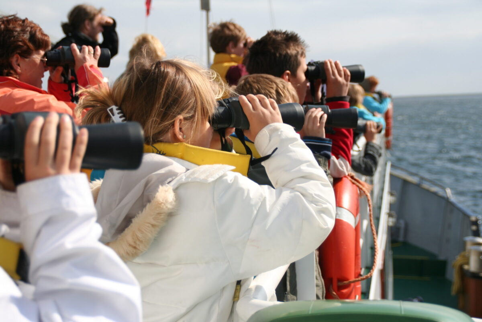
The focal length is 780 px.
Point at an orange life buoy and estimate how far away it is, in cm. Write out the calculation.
Position in the image: (343, 244)
Opposite edges: (339, 298), (347, 177)
Size in pixels = √((347 - 339)² + (298 - 177)²) = 121 px
Physical size ≈ 41.9 cm
Distance = focal length × physical size / size in pixels = 780 × 41.9 / 121 = 270.1 cm
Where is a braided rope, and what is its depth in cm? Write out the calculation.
Position in the image: (374, 234)
Opposite edges: (359, 281), (364, 182)
Size in pixels = √((364 - 359)² + (281 - 182)²) = 99 px
Physical size ≈ 36.9 cm
Distance = focal length × physical size / size in pixels = 780 × 36.9 / 99 = 290.7 cm
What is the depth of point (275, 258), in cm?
203.3
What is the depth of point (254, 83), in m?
2.750
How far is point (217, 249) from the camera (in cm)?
201.9
